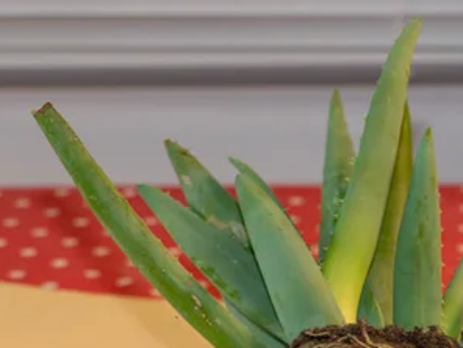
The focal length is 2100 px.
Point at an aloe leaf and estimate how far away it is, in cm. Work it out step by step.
Location: (369, 181)
Endpoints: (344, 319), (413, 21)
Span in the image = sqrt((413 - 344)^2 + (319 - 21)^2) = 306 px
Real span: about 14.0 cm
Depth = focal length * real span / span in the image = 2100 * 14.0 / 306 = 96.1 cm
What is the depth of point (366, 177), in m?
0.963
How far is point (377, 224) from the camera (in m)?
0.956
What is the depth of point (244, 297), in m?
0.956
